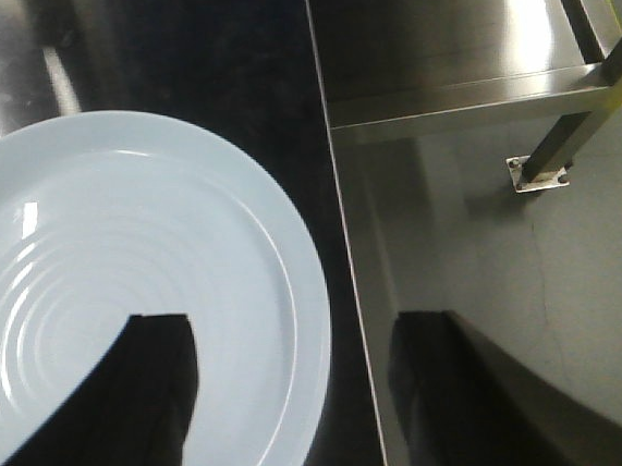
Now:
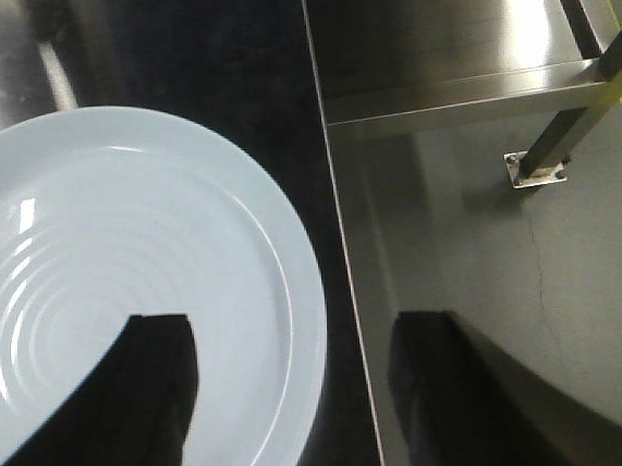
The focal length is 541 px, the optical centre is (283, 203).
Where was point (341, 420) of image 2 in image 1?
[345, 424]
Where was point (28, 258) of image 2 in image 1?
[34, 261]
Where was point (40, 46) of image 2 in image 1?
[45, 51]
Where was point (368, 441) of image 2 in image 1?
[372, 444]
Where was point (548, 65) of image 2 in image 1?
[550, 70]
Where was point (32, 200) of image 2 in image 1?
[34, 205]
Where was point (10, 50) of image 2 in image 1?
[15, 55]
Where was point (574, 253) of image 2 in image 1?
[577, 257]
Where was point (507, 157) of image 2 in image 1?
[509, 161]
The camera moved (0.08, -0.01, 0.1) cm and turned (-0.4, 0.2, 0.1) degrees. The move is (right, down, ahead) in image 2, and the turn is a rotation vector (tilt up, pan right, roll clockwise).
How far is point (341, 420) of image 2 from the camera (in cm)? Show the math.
Same point in image 1: (345, 424)
Lens distortion: small
With the camera's turn undone = (345, 424) rotated by (0.4, -0.2, -0.1) degrees = (343, 419)
Disparity in x = 343 - 341 = 2 px, too small to triangulate
Depth ≈ 19.6 cm
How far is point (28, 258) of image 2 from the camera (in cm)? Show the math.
Same point in image 1: (34, 261)
Lens distortion: small
With the camera's turn undone = (34, 261) rotated by (0.4, -0.2, -0.1) degrees = (32, 258)
Disparity in x = 32 - 28 = 4 px, too small to triangulate
Depth ≈ 22.6 cm
